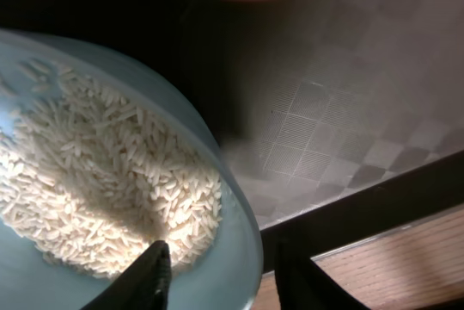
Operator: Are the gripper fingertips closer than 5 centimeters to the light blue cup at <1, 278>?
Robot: no
